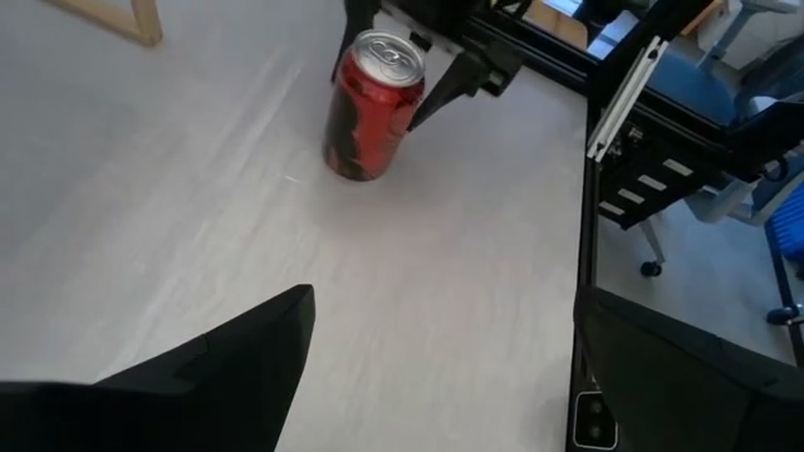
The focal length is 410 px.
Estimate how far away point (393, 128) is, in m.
0.33
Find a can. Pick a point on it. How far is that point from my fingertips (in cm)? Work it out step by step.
Where the fingertips would meet: at (443, 301), depth ≈ 11.0 cm
Can: at (378, 94), depth ≈ 29.5 cm
Ahead = object depth - fingertip depth = 29.5 - 11.0 = 18.5 cm
Right of the fingertips ≈ -3.0 cm
Down from the fingertips ≈ -11.8 cm
Total distance = √(ahead² + right² + down²) = √(18.5² + (-3.0)² + (-11.8)²) = 22.1 cm
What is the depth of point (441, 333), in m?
0.34
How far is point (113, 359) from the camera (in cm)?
26.4
